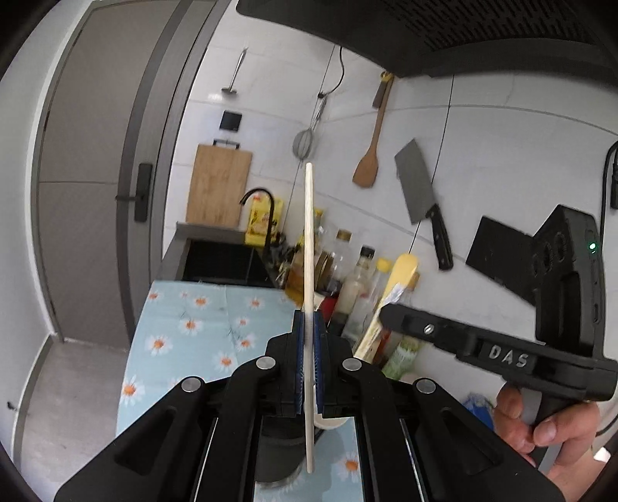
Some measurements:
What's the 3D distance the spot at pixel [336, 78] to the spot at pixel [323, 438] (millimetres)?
I'd say 1209 mm.
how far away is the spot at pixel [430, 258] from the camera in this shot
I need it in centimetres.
The spot at pixel [430, 258] sits about 42.0 cm away.
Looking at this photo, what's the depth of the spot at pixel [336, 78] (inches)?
Looks like 32.8 in.
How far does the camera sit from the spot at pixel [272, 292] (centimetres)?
Maybe 73.3 cm.
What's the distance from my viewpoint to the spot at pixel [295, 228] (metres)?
Close to 1.052 m.
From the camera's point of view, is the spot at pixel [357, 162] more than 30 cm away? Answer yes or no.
yes
